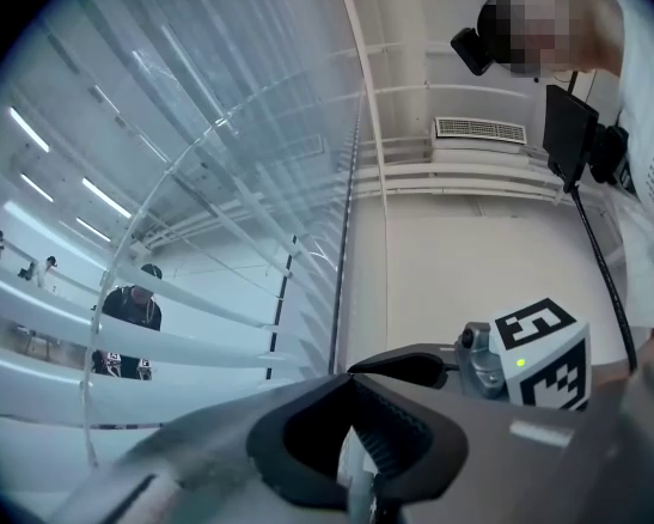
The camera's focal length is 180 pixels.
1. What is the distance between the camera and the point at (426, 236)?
About 5.7 ft
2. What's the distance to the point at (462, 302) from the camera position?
About 4.4 ft
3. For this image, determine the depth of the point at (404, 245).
About 5.7 ft
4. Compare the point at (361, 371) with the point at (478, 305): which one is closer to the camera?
The point at (361, 371)
